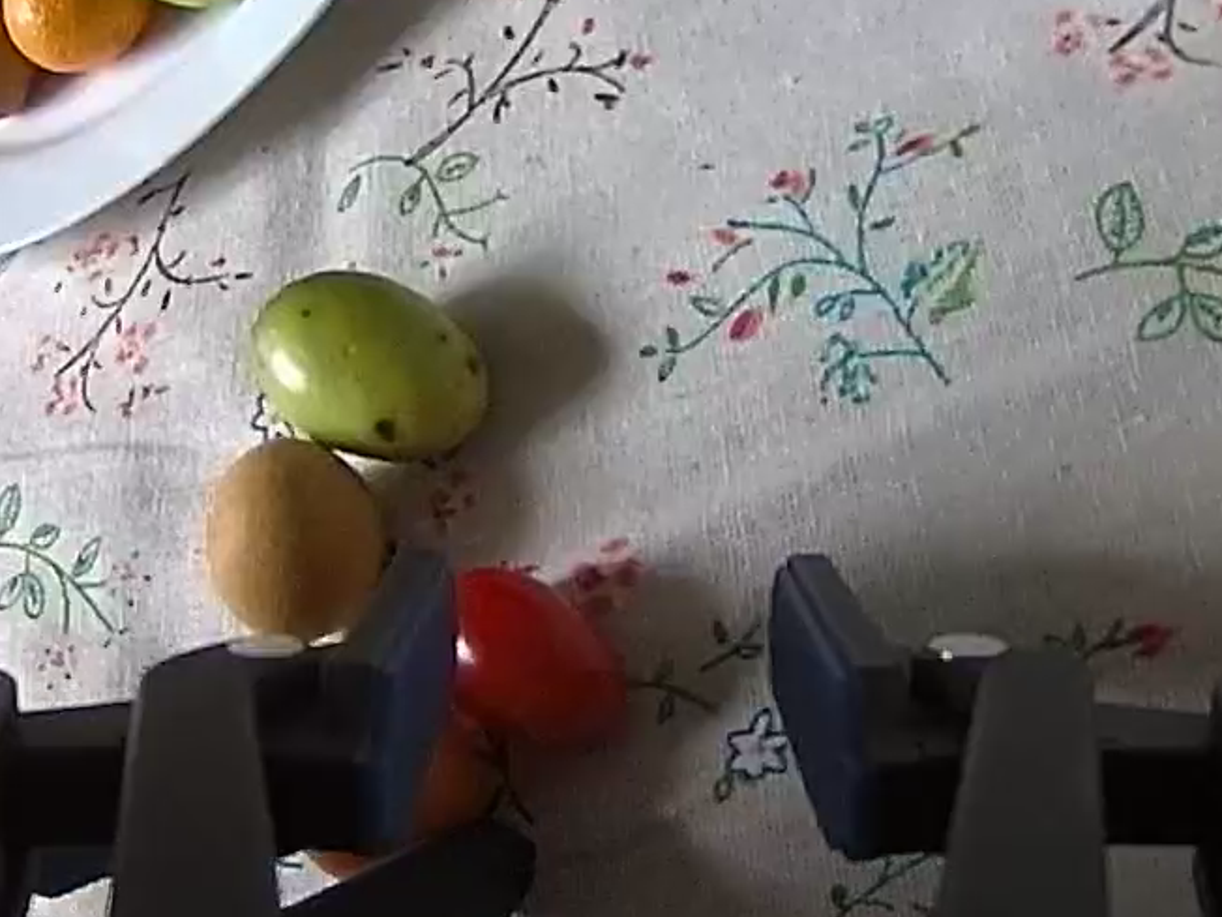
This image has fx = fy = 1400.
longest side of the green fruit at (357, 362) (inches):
1.5
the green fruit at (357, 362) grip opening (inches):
1.0
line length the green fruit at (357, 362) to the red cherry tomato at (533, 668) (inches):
2.2
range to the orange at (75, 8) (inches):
11.2
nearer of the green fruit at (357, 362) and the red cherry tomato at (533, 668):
red cherry tomato
